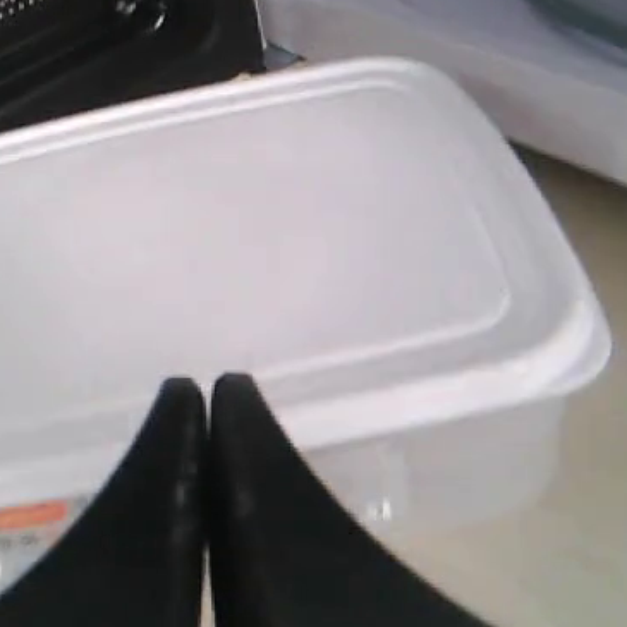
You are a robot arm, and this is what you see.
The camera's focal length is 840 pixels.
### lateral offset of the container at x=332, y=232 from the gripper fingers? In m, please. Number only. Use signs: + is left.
-0.03

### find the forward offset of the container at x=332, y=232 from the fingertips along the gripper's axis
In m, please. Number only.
0.08

